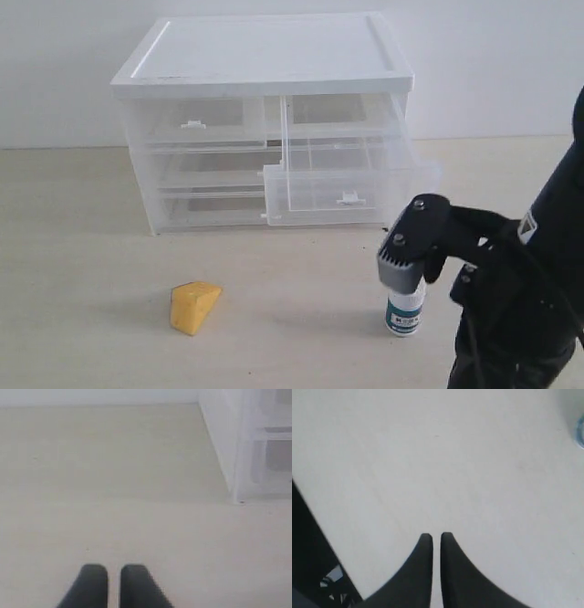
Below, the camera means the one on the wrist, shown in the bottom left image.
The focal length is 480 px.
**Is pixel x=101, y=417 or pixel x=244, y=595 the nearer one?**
pixel x=244, y=595

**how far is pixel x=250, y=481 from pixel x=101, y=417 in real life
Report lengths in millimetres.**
262

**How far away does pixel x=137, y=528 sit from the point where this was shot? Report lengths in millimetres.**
450

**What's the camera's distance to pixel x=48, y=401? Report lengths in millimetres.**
680

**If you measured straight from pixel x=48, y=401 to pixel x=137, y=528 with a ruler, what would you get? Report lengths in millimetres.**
312

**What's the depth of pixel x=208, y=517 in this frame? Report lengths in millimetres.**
464

